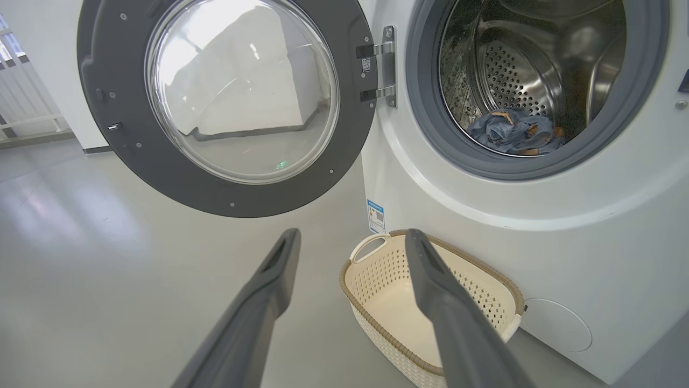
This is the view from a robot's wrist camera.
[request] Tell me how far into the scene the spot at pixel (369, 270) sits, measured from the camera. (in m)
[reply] It's roughly 0.520 m from the lens.
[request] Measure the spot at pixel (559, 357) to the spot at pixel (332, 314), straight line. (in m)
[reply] About 0.398 m apart.
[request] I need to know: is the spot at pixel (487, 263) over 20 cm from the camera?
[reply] yes
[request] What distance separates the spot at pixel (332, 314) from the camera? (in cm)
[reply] The camera is 54.2 cm from the spot at pixel (332, 314).
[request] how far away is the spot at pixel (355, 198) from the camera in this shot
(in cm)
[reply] The depth is 89.9 cm.
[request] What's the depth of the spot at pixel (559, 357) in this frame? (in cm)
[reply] Depth: 41.6 cm.
